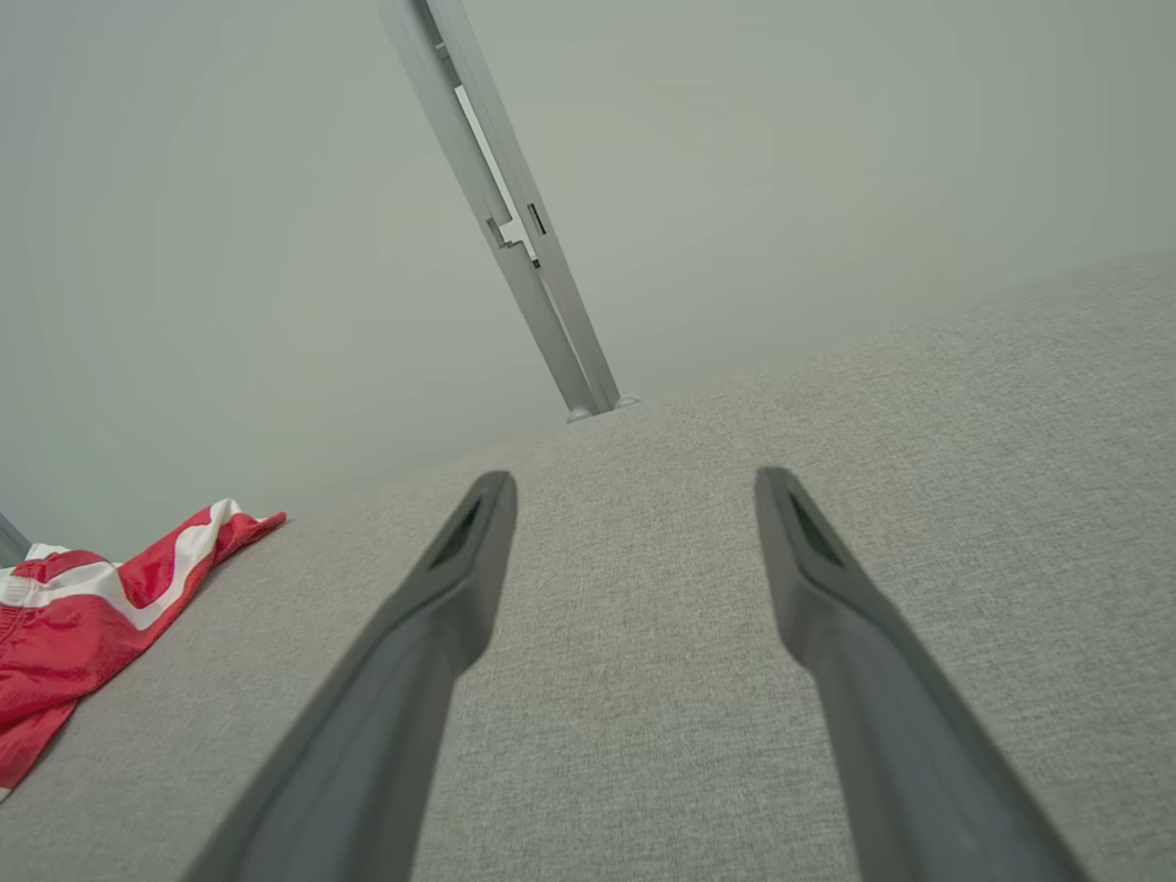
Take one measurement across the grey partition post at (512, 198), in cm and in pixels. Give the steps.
Real size ≈ 8.0 cm
Opposite edges: (475, 216), (536, 188)
Size in the image = √((536 - 475)² + (216 - 188)²) = 67 px
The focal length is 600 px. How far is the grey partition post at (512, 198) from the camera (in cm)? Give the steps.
Depth = focal length × real size / size in the image = 600 × 8.0 / 67 = 71.6 cm
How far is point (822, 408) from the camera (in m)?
0.37
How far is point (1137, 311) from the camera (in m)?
0.34
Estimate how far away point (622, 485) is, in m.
0.37
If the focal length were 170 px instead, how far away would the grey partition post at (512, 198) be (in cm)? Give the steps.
Depth = focal length × real size / size in the image = 170 × 8.0 / 67 = 20.3 cm
